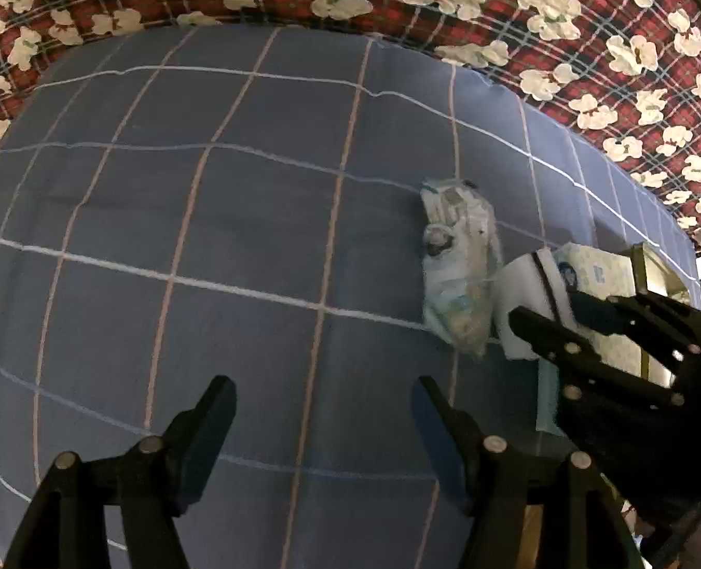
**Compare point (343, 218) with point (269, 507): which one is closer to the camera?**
point (269, 507)

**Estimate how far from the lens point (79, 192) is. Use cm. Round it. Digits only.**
16

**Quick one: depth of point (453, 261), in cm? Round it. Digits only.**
18

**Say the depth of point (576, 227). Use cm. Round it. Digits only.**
25

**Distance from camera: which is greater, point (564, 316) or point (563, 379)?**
point (564, 316)

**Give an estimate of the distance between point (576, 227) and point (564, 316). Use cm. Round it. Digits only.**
16

